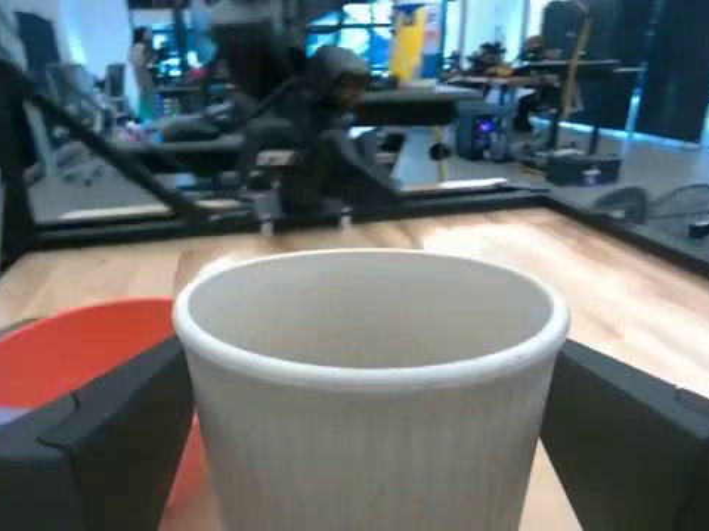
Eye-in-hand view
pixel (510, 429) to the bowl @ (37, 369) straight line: 0.28 m
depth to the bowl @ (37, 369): 0.26 m
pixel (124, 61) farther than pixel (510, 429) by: 4.27 m
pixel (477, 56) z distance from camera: 4.63 m
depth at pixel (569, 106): 4.17 m
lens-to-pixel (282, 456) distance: 0.07 m
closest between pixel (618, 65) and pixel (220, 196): Pixel (220, 196)
